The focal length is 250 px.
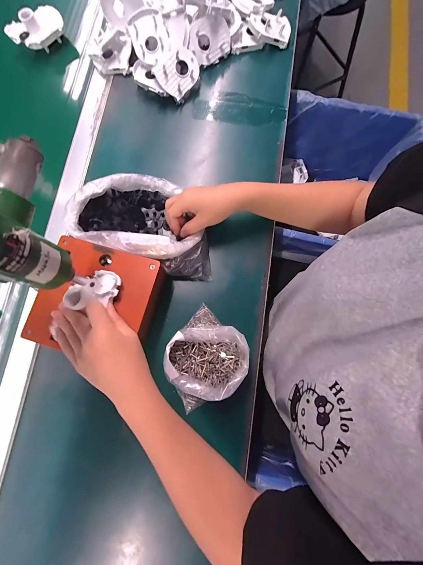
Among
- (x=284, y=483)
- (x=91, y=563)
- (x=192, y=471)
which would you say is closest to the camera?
(x=192, y=471)

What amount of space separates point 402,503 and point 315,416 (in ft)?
0.275

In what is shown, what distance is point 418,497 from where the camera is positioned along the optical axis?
174 millimetres

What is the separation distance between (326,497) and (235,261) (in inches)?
12.32

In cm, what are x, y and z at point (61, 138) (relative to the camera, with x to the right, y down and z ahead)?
(-63.8, -61.2, 105.8)

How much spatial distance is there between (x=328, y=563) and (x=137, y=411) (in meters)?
0.216

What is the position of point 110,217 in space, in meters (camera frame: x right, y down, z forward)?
(-0.169, -0.109, 0.414)

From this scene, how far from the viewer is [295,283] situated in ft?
1.162

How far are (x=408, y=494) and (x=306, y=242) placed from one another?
1.641 feet

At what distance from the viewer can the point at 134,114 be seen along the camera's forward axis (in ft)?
1.558

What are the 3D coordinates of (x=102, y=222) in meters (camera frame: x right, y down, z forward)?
(-0.179, -0.099, 0.409)

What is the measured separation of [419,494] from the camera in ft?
0.573

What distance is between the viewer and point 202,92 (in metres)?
0.484

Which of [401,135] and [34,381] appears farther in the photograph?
[401,135]

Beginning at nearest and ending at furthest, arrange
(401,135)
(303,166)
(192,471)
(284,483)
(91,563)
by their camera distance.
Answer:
(192,471)
(91,563)
(284,483)
(401,135)
(303,166)

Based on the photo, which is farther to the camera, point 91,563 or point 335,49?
point 335,49

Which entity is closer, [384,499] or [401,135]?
[384,499]

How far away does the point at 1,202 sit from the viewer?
0.192 m

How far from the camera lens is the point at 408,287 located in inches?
8.35

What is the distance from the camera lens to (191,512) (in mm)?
262

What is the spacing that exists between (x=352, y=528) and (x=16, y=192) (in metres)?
0.381

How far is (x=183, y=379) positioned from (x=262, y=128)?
459 mm

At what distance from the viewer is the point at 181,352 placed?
354mm
